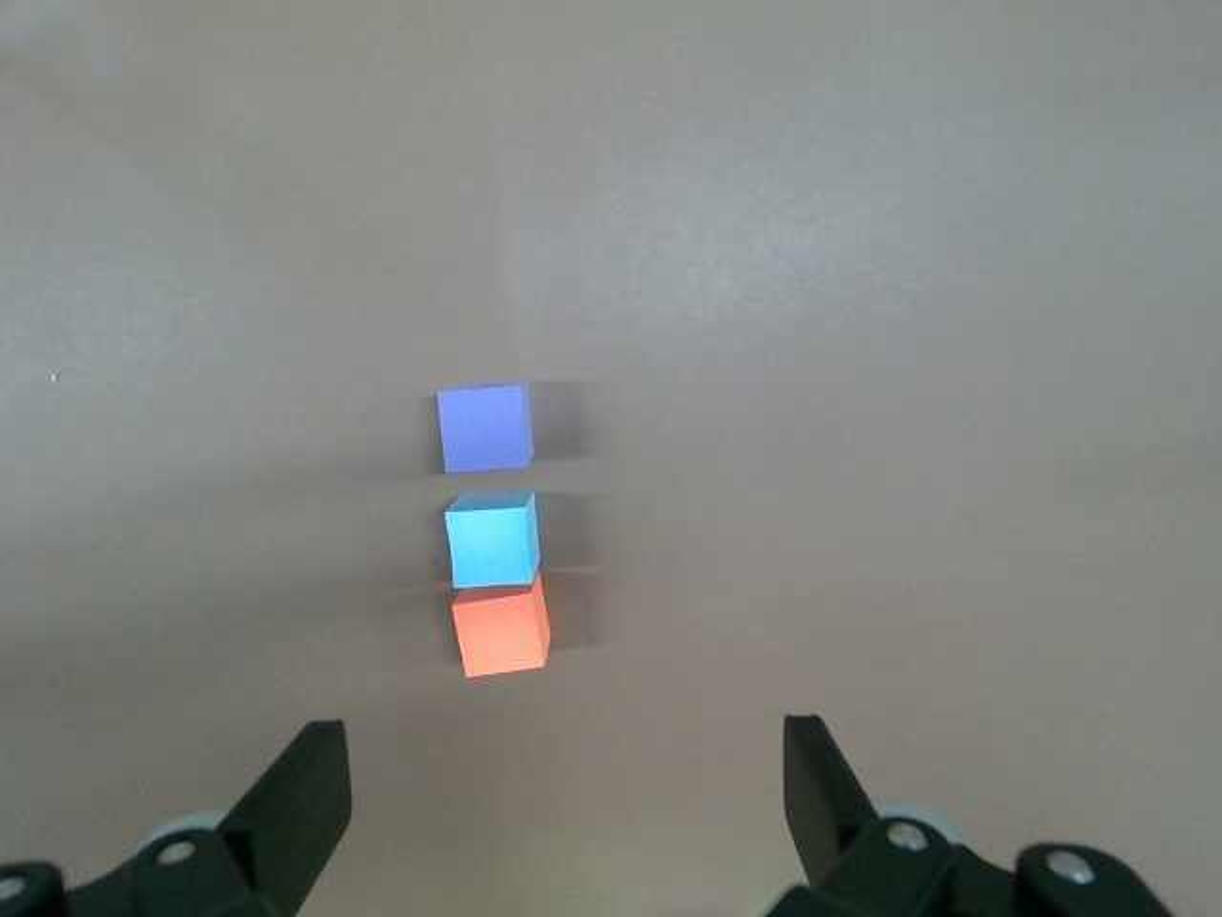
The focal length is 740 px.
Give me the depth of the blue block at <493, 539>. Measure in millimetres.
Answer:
About 549 mm.
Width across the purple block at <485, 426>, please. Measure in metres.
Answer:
About 0.068 m.
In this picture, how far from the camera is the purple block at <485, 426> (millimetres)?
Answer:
About 534 mm.
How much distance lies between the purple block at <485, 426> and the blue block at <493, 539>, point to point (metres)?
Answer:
About 0.084 m.
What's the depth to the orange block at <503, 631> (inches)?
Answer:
About 22.1 in.
